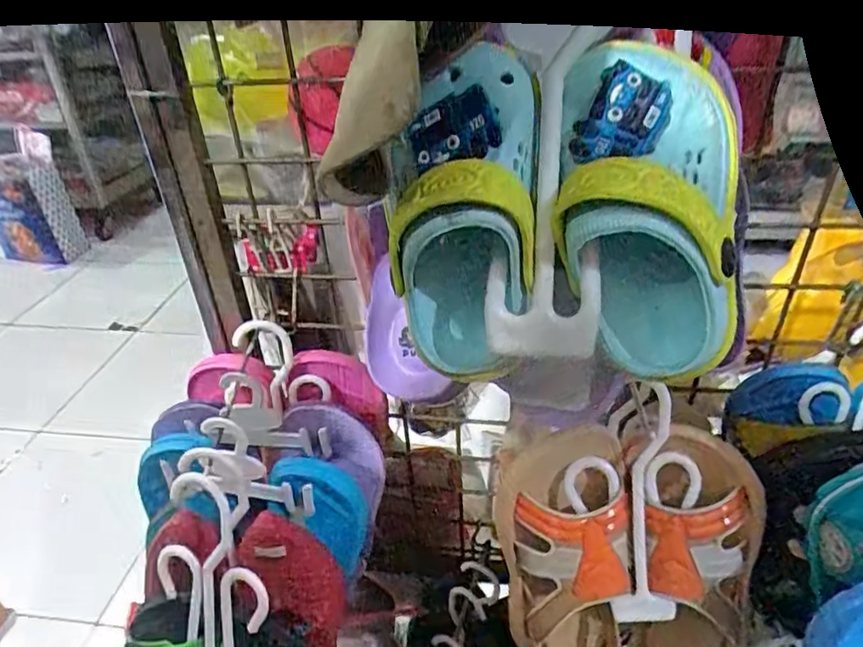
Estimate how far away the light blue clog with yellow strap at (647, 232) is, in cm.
21.1
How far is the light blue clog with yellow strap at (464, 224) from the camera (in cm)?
22.0
